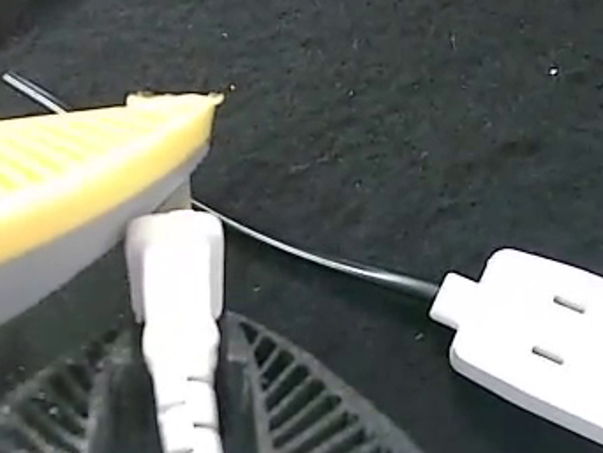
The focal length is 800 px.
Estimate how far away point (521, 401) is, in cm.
16.8
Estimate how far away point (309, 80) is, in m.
0.21
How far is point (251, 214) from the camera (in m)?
0.20
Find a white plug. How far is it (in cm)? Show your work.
Position in the image: (600, 358)
Edges: (547, 418), (602, 278)
Size in pixels = sqrt((602 - 547)^2 + (418 - 278)^2) = 150 px
Real size: about 3.1 cm
Distance from the camera = focal length * real size / size in pixels = 800 * 3.1 / 150 = 16.5 cm
